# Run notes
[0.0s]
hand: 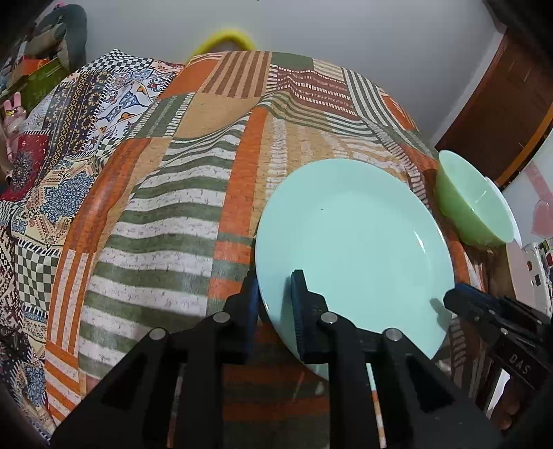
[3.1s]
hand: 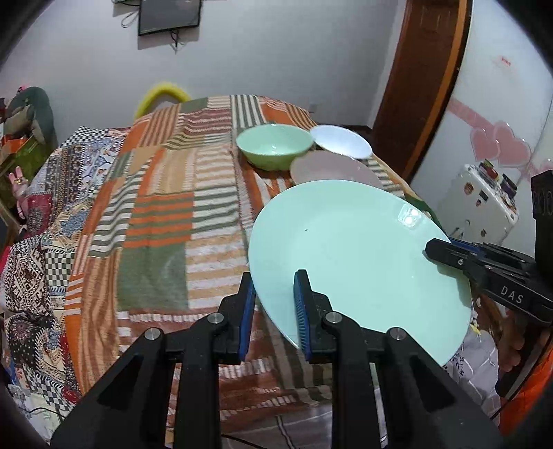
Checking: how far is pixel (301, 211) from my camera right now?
6.3 inches.
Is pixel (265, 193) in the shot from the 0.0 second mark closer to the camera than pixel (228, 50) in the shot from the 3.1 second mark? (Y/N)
Y.
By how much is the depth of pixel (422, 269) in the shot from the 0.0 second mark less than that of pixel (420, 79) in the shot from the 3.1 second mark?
44.6 inches.
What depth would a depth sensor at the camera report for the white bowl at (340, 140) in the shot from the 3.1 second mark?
18.5 inches.
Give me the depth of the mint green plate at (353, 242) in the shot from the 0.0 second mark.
6.0 inches.
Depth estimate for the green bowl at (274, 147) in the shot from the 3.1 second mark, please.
16.7 inches.
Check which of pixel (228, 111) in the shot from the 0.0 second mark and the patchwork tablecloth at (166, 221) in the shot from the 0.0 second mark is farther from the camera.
Pixel (228, 111) in the shot from the 0.0 second mark.
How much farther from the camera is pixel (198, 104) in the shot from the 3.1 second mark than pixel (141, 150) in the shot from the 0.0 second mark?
17.3 inches.
